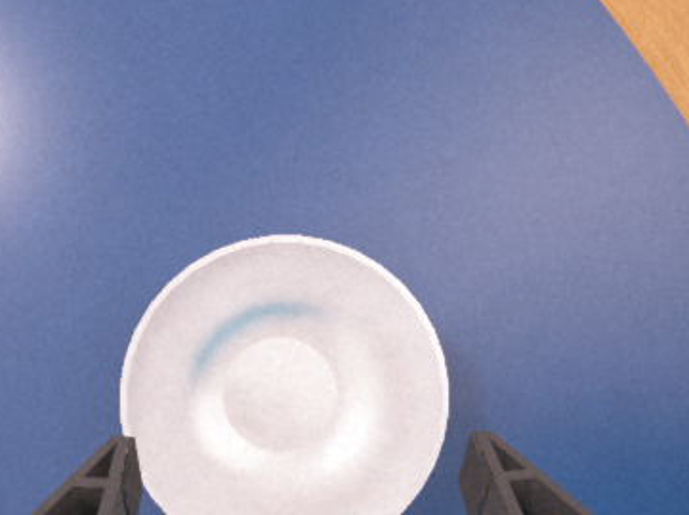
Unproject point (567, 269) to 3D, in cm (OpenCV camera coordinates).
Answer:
(13.5, 0.7, 38.6)

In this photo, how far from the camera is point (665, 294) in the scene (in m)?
0.397

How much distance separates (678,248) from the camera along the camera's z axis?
40.3cm

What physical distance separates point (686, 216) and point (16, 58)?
435 mm

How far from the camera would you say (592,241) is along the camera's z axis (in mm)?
392

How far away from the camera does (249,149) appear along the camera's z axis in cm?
36.4

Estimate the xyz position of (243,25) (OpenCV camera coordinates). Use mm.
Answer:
(-57, -137, 374)

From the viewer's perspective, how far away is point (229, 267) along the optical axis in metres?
0.316

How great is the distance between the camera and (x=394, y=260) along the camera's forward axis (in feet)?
1.209

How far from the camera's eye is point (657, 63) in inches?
48.79

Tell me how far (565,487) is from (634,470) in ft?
0.166

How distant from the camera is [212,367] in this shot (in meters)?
0.338
